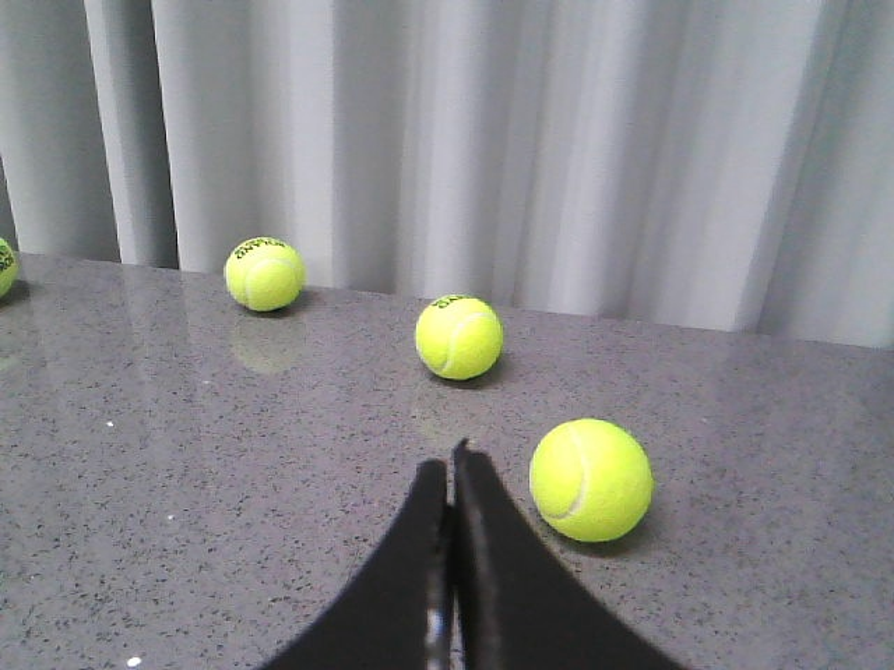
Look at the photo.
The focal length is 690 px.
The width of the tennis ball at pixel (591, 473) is sixty-five millimetres.
